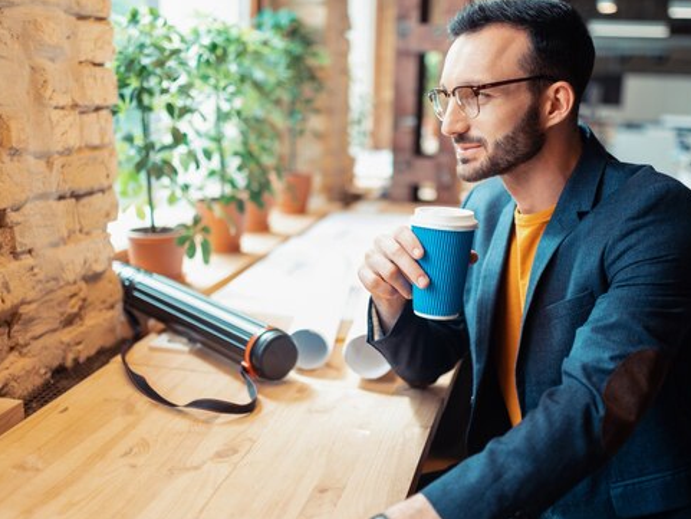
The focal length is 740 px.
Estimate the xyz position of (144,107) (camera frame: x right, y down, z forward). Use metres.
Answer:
(-0.57, -0.43, 2.12)

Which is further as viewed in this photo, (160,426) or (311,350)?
(311,350)

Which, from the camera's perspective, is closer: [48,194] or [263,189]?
[48,194]

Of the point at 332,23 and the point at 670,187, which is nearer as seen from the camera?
the point at 670,187

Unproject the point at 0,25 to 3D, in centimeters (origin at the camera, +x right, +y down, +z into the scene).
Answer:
(-67, -46, 148)

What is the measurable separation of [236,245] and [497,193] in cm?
143

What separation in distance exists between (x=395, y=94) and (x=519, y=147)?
259 centimetres

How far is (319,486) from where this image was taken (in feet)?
3.86

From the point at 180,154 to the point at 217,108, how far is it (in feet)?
1.13

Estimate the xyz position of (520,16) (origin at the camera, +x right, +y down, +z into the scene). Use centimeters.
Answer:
(32, -44, 134)

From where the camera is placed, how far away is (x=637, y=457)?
119 centimetres

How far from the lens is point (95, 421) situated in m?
1.39

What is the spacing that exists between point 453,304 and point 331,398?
0.42 metres

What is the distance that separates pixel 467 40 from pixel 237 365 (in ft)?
2.80

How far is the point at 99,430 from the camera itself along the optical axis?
4.44 feet

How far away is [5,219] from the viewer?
4.99 feet

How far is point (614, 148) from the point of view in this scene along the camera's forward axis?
852 cm

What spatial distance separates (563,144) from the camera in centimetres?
142

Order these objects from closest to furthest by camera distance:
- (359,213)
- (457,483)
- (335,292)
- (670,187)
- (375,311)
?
1. (457,483)
2. (670,187)
3. (375,311)
4. (335,292)
5. (359,213)

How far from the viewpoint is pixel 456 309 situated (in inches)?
48.6

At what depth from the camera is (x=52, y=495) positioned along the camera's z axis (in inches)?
44.8

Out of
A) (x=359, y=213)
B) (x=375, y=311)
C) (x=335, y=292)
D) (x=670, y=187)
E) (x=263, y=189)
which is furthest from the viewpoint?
(x=359, y=213)

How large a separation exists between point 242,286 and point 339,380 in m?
0.79
